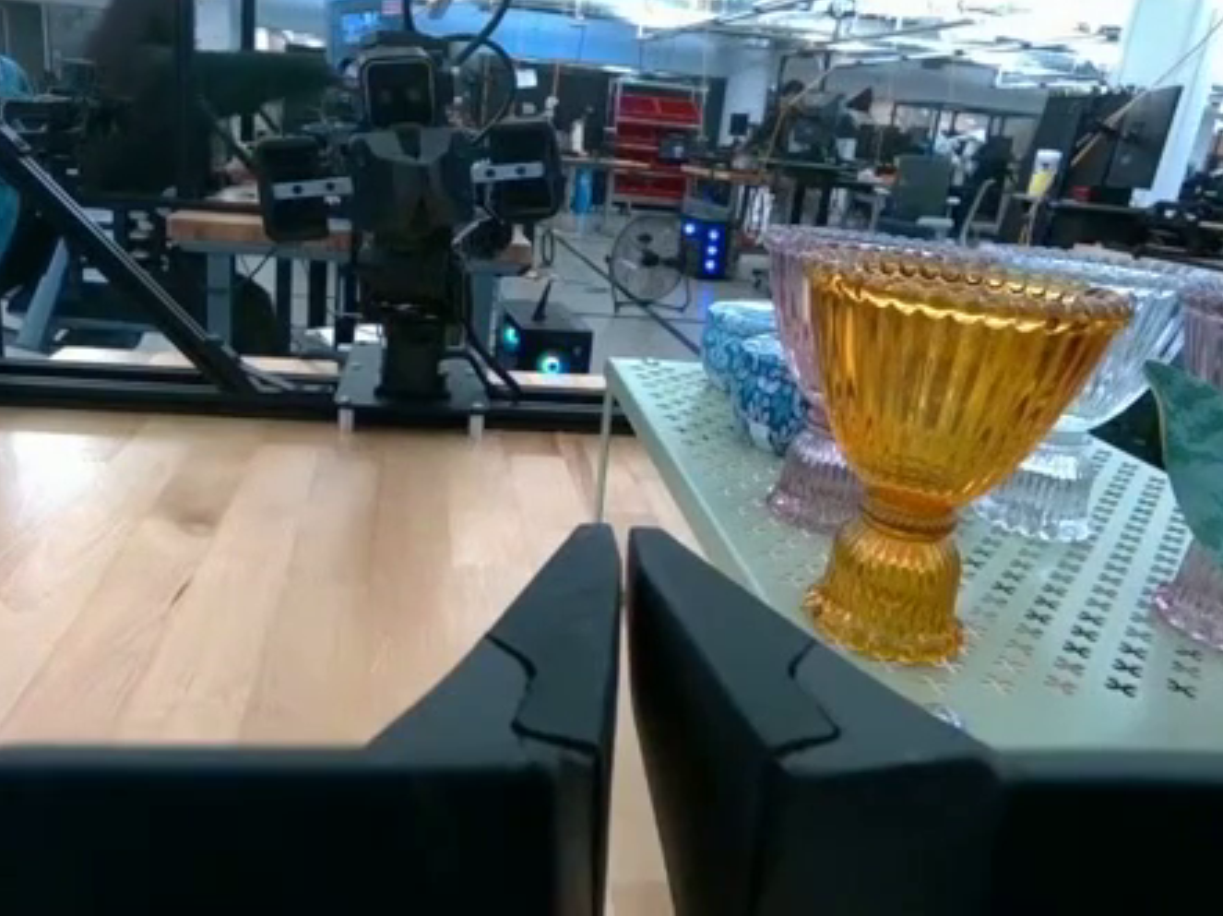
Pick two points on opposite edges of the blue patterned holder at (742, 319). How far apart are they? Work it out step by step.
Actual span ~ 4.0 cm
Opposite edges: (705, 368), (754, 301)
Span in pixels = sqrt((754 - 705)**2 + (368 - 301)**2) = 83 px
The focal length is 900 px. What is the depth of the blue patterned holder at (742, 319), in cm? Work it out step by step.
Depth = focal length * actual span / span in pixels = 900 * 4.0 / 83 = 43.4 cm
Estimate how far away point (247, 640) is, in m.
0.438
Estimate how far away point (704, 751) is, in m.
0.075
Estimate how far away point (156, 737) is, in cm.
36.6
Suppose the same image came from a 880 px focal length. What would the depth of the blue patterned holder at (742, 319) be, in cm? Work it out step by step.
Depth = focal length * actual span / span in pixels = 880 * 4.0 / 83 = 42.4 cm
